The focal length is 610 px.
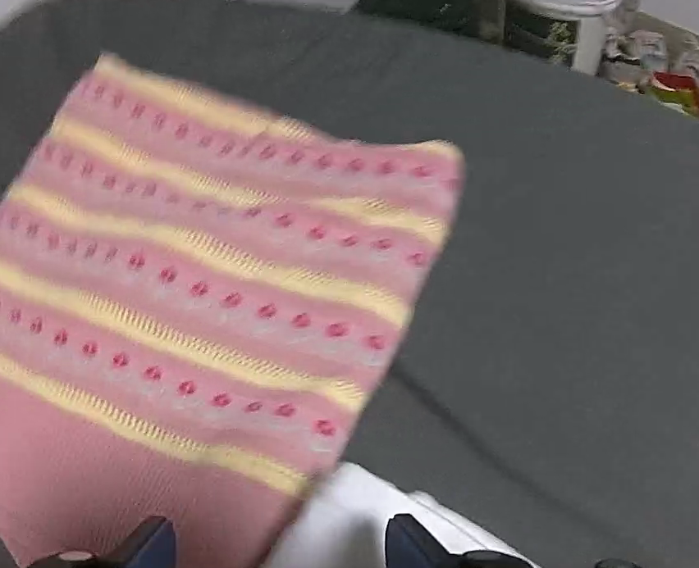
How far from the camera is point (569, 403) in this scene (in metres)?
0.248

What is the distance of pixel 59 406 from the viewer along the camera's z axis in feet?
0.771

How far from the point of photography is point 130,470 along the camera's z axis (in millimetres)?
224

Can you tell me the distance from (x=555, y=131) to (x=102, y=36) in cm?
39.1

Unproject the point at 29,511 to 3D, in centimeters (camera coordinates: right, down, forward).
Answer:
(-13.0, 9.0, 21.3)

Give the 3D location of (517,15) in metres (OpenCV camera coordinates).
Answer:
(0.319, -0.509, 1.043)

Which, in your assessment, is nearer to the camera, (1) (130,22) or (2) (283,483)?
(2) (283,483)

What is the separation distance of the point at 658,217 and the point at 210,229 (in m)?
0.242

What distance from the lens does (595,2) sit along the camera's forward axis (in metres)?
0.984

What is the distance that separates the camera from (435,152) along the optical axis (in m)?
0.308

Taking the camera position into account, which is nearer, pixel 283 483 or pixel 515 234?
pixel 283 483

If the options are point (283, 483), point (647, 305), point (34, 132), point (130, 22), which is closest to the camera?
point (283, 483)

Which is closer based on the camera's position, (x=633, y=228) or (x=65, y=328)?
(x=65, y=328)

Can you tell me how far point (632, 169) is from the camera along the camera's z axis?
0.339 m

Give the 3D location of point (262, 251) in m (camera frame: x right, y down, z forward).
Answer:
(-0.039, -0.015, 0.276)

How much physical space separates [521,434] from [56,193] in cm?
26.6

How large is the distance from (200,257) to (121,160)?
9.3cm

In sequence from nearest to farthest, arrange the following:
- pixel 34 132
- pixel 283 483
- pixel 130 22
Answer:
pixel 283 483
pixel 34 132
pixel 130 22

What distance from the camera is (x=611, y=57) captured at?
111.4 cm

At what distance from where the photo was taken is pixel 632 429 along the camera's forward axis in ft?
0.786

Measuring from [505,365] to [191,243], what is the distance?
0.502ft

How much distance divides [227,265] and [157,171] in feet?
0.279

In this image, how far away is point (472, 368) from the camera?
10.26 inches
